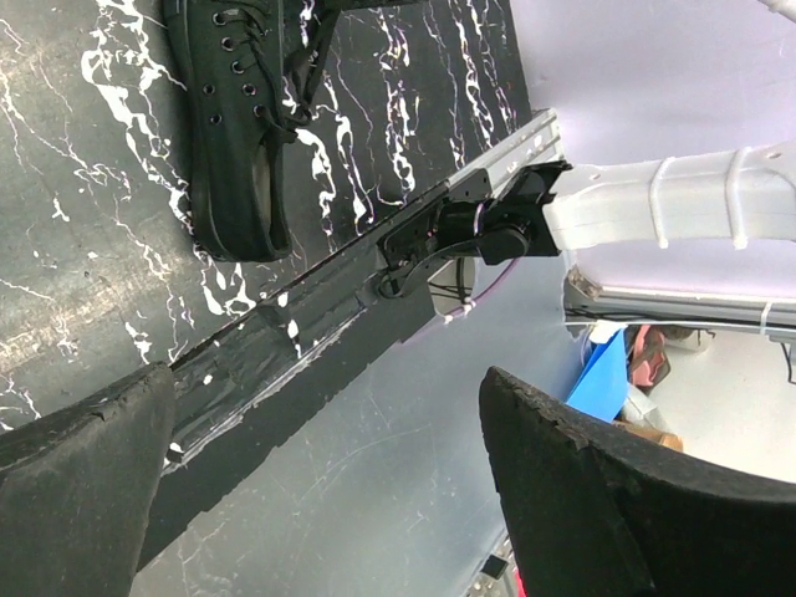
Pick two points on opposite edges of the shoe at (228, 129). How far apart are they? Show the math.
True span ≈ 7.0 cm
Edges: (191, 133), (289, 123)
Span in pixels = sqrt((289 - 191)^2 + (133 - 123)^2) = 99 px
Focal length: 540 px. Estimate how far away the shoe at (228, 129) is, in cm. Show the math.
Depth = focal length * true span / span in pixels = 540 * 7.0 / 99 = 38.2 cm
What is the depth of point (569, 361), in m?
0.853
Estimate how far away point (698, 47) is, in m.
0.585
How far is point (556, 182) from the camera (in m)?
0.478
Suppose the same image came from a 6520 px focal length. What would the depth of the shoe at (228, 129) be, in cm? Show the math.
Depth = focal length * true span / span in pixels = 6520 * 7.0 / 99 = 461.0 cm
